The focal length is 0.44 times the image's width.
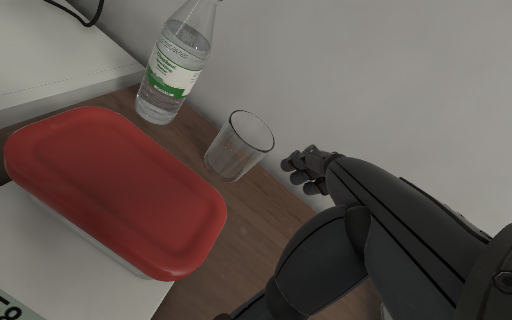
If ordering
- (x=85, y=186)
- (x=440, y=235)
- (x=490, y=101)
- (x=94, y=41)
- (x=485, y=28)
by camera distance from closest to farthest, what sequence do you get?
1. (x=440, y=235)
2. (x=85, y=186)
3. (x=485, y=28)
4. (x=490, y=101)
5. (x=94, y=41)

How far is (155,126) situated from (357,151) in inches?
13.12

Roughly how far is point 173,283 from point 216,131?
0.888ft

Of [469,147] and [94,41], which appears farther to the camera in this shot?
[94,41]

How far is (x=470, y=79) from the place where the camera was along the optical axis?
0.308 metres

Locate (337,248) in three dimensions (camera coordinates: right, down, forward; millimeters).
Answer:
(25, 27, 72)

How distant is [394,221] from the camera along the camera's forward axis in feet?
0.213

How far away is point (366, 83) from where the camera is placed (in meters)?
0.348

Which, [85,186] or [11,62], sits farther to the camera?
[11,62]

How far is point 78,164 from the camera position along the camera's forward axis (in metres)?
0.184

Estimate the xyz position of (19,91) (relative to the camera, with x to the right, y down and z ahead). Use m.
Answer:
(-0.275, -0.080, 0.274)

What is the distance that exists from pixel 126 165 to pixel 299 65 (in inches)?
11.12

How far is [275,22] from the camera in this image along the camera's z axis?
345 mm

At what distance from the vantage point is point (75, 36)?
1.245 feet

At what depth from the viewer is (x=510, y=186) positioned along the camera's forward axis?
1.174 ft

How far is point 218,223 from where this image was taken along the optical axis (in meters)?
0.222

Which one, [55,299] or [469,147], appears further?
[469,147]

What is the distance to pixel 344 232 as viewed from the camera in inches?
2.88

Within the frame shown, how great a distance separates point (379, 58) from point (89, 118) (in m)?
0.356

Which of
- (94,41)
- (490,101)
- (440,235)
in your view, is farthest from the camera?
(94,41)

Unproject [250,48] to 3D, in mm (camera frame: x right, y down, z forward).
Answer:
(-9, -176, 373)

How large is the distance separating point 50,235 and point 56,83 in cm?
21.6

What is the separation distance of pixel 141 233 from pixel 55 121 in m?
0.114
